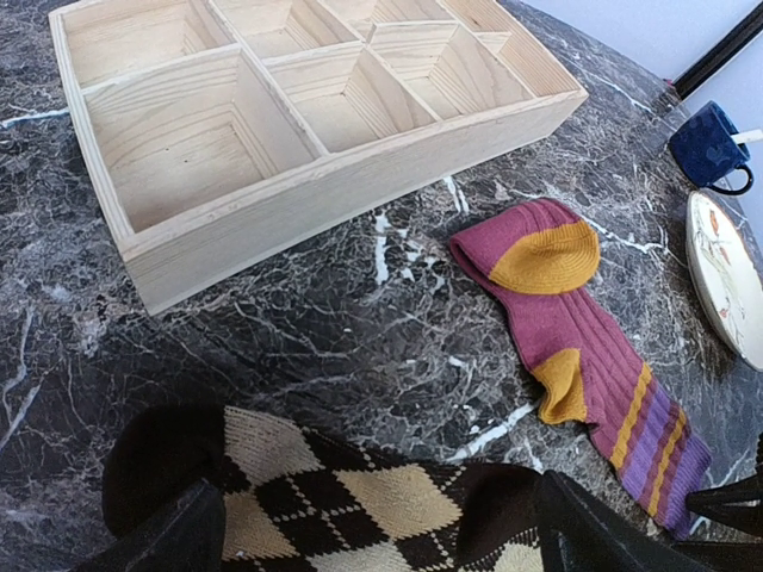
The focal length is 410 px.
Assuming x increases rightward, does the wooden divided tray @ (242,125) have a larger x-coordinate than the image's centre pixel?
No.
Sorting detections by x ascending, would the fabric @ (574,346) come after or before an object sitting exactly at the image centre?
After.
